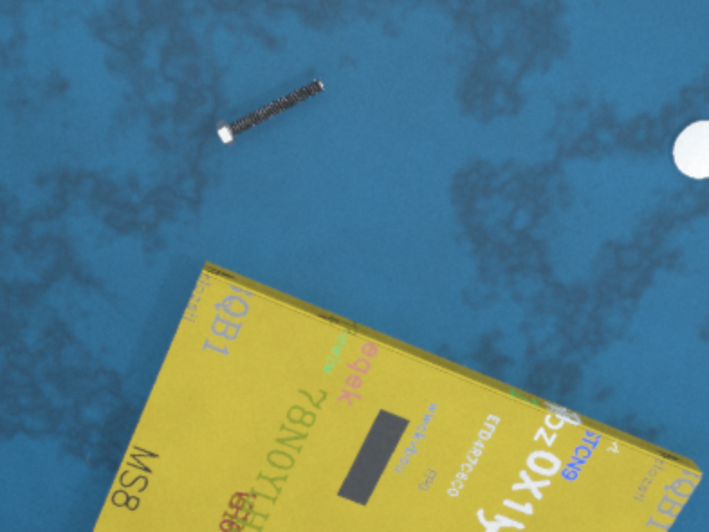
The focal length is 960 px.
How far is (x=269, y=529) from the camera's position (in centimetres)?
36.4

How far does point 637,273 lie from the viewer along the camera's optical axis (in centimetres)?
34.8

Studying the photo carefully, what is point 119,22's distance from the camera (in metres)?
0.315

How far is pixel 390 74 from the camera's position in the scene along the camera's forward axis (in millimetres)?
323

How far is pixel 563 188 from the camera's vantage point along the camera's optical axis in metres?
0.337

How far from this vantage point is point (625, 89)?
0.327 meters

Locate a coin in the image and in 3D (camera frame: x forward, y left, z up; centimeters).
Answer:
(702,148), at (33.2, -11.8, 4.0)

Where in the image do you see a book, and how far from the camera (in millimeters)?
(377, 505), 362 millimeters

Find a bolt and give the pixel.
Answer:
(266, 112)

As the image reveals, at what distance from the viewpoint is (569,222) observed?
341mm
